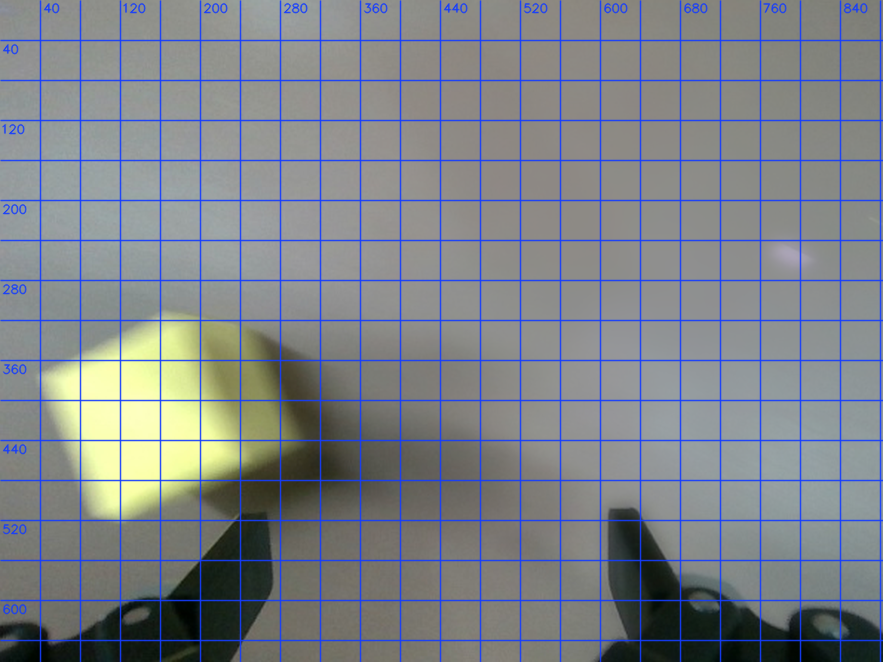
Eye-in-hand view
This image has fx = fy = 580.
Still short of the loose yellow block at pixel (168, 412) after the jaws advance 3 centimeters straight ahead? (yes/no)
yes
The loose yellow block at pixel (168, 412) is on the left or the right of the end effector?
left
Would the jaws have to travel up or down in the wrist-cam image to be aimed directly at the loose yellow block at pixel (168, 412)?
up
